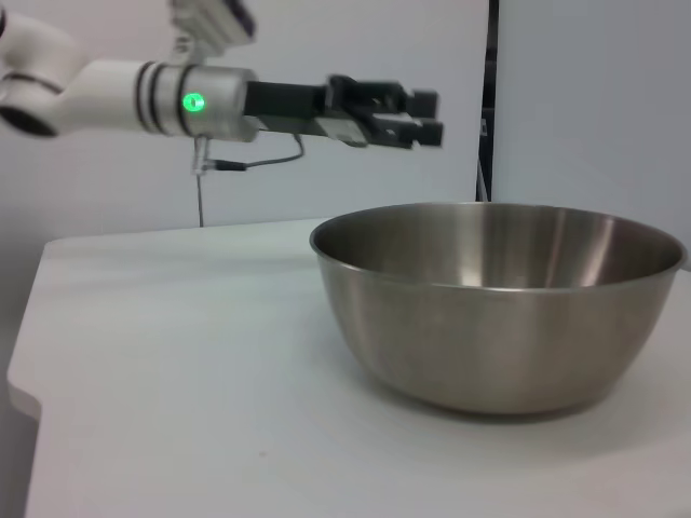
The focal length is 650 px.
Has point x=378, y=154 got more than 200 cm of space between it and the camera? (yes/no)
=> no
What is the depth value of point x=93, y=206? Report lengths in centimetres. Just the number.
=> 83.5
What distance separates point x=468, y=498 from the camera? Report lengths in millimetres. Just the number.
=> 356
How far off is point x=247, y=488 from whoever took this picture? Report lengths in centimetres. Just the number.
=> 36.2
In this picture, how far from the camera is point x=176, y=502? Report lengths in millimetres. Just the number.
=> 352
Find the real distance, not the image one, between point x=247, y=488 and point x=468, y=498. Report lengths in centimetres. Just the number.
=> 12.0
